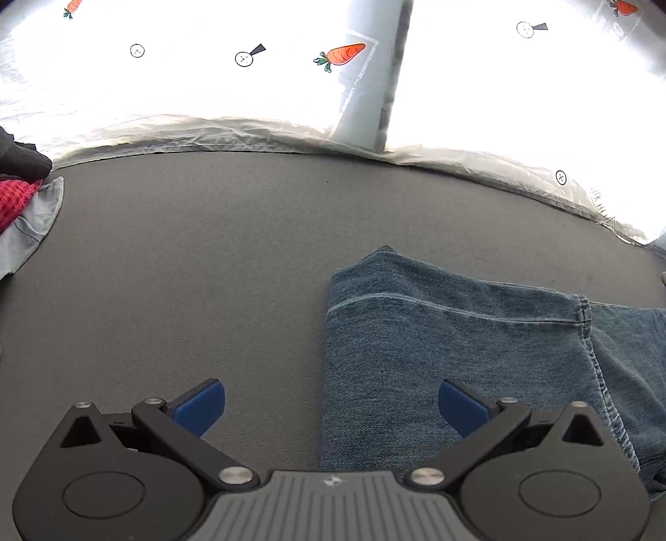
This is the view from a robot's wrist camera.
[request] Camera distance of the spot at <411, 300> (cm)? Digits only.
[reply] 24.1
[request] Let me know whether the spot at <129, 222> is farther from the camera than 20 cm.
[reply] yes
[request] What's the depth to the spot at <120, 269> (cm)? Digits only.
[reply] 29.3
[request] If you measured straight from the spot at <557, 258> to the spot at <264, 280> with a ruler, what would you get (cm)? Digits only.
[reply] 40.3
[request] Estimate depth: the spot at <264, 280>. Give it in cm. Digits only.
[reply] 30.1
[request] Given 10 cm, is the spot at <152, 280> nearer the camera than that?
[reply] no
